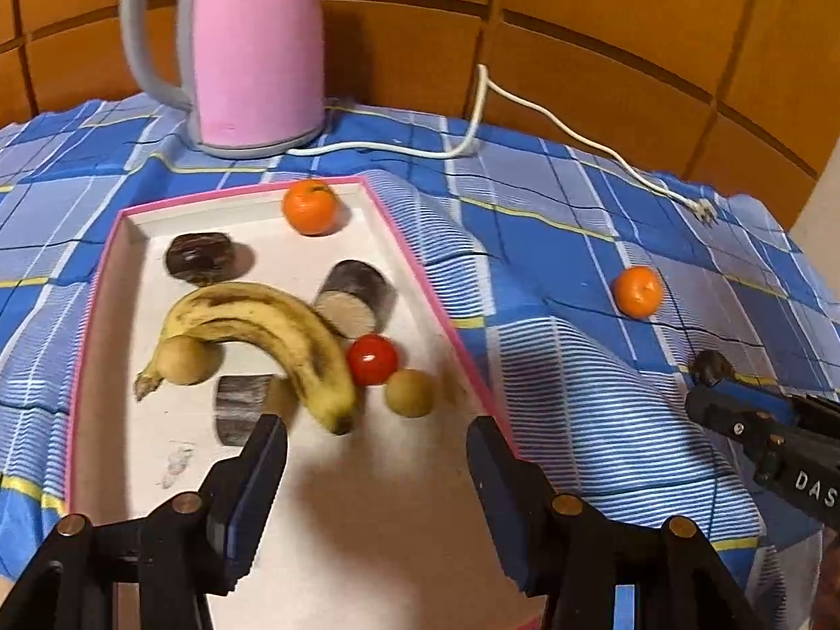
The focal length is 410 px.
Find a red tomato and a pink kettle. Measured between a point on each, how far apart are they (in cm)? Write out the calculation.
Red tomato: pixel (372, 357), depth ~ 19.5 cm
Pink kettle: pixel (249, 15), depth ~ 26.3 cm
Difference across the image ~ 28.7 cm
Depth difference = 26.3 - 19.5 = 6.8 cm
Distance = sqrt(difference across the image**2 + depth difference**2) = sqrt(28.7**2 + 6.8**2) = 29.5 cm
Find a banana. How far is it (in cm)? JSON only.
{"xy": [257, 315], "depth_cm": 20.2}
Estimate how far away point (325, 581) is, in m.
0.14
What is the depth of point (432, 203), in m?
0.31
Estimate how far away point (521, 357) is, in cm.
22.6
